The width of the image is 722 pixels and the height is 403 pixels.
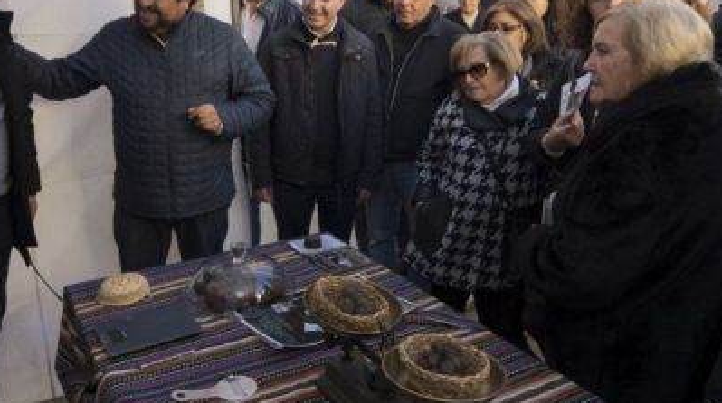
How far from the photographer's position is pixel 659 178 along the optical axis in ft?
5.17

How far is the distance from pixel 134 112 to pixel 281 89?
807 mm

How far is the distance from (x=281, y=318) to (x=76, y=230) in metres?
1.81

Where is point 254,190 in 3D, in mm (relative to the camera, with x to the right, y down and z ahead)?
(-571, -59, 3420)

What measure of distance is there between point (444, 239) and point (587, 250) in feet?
2.92

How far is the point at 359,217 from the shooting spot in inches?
164

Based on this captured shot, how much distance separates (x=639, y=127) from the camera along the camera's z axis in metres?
1.61

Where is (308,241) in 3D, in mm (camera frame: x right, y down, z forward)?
(-193, 143, 2343)

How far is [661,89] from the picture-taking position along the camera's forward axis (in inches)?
63.2

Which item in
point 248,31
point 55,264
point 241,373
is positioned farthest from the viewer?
point 248,31

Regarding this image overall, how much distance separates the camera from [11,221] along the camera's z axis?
93.8 inches

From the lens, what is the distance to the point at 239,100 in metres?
2.83

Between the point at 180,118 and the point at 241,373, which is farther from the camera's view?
the point at 180,118

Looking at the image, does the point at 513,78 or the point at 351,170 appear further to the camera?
the point at 351,170

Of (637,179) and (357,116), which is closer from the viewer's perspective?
(637,179)

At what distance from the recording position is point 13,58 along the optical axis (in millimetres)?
2243

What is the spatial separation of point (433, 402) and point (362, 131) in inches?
92.2

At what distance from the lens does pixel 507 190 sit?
2.45 metres

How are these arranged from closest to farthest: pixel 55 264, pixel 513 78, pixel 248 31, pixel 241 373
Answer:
pixel 241 373, pixel 513 78, pixel 55 264, pixel 248 31

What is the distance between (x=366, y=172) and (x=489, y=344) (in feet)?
5.98

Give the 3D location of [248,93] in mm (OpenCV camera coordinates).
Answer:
(-503, -484, 2859)

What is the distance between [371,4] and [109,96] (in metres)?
1.80

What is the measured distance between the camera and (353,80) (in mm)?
3248
